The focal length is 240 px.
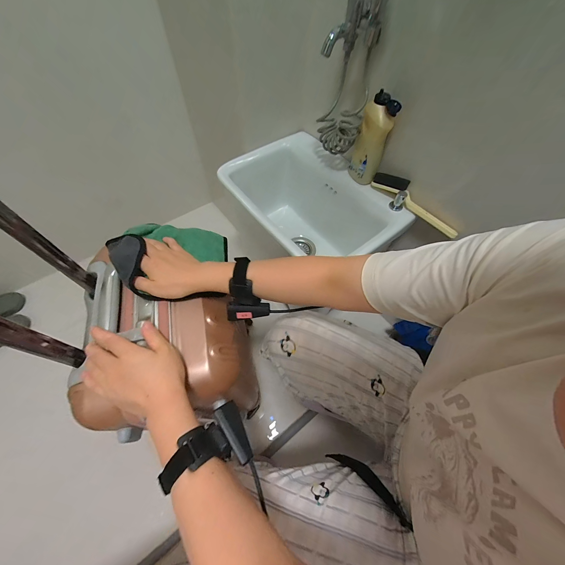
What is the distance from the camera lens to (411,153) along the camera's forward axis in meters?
0.539

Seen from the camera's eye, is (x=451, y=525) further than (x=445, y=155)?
No

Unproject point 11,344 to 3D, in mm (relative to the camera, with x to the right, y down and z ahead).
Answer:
(-300, 69, 271)

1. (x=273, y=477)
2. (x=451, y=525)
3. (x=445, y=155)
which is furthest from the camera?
(x=445, y=155)

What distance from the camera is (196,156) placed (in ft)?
3.227

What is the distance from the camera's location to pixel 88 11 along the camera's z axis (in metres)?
0.641

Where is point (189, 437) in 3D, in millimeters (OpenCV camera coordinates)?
(-101, 168, 264)

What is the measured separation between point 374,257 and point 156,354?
30.5 cm

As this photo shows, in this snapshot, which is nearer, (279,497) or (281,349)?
(279,497)

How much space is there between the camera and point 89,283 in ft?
1.376

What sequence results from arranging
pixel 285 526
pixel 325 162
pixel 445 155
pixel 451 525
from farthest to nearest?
pixel 325 162 > pixel 445 155 > pixel 285 526 > pixel 451 525

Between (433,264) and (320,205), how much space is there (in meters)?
0.569

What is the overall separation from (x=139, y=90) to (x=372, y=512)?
46.21 inches

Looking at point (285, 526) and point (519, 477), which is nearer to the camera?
point (519, 477)

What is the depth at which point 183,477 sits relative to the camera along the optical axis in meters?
0.238

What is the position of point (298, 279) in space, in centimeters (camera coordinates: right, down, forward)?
(2.3, -0.4, 35.0)

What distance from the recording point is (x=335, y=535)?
317 millimetres

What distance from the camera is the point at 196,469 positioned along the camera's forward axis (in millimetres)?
244

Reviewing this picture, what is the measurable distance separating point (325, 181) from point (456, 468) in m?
0.652

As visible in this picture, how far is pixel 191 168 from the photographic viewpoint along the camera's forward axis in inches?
40.32

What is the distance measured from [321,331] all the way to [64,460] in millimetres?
944

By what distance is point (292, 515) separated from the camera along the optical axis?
1.057 ft

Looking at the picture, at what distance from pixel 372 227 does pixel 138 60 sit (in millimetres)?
832
